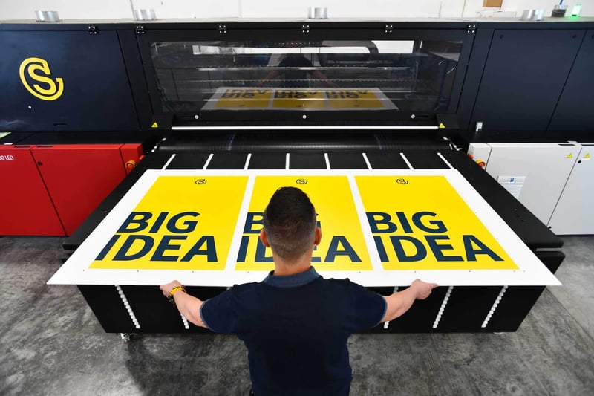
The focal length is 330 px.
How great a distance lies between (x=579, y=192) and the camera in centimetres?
255

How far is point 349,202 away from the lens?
1.74m

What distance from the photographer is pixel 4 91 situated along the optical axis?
7.73ft

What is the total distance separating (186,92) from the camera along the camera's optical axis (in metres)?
2.34

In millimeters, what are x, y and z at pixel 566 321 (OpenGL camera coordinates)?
(1728, -789, -2115)

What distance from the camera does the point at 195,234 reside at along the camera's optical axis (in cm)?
153

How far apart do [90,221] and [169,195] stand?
0.39 metres

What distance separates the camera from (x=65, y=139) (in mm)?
2469

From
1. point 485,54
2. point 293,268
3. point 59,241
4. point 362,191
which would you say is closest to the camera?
point 293,268

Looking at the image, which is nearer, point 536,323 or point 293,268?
point 293,268

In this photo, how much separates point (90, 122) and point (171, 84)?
713mm

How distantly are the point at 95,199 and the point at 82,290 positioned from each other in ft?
4.33

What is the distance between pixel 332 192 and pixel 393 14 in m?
3.20

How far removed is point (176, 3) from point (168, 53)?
2241mm

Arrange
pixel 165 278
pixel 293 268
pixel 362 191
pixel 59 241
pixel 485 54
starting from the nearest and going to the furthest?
1. pixel 293 268
2. pixel 165 278
3. pixel 362 191
4. pixel 485 54
5. pixel 59 241

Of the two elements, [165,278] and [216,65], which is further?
[216,65]

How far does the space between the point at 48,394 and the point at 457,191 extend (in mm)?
2416

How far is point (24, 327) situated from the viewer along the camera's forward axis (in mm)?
2080

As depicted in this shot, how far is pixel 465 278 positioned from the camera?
1298 mm

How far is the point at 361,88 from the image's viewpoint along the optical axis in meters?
2.38

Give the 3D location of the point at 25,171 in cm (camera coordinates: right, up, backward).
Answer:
(-198, 20, -241)

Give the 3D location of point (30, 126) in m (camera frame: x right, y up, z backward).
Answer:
(-2.01, 0.54, -2.48)

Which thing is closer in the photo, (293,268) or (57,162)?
(293,268)
